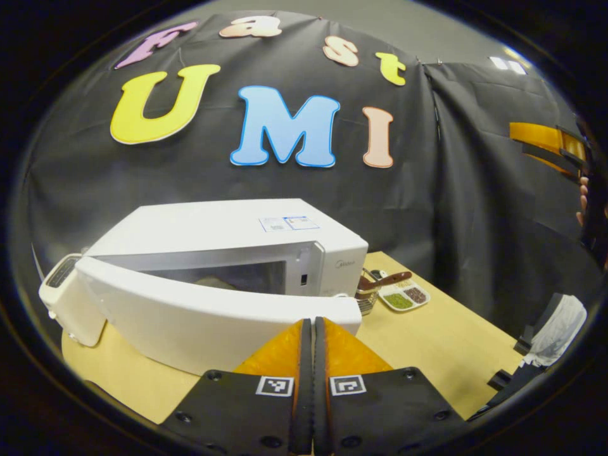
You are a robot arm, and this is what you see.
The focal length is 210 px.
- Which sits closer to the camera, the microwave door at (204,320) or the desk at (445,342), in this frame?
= microwave door
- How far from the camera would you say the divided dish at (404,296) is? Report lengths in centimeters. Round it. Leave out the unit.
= 53
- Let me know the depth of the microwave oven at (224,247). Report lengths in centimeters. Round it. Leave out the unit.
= 25
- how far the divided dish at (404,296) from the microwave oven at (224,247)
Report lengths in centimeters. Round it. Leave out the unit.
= 54
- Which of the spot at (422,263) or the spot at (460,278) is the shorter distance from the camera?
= spot at (460,278)
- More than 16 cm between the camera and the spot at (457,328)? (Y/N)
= Y
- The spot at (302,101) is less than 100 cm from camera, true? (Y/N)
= Y
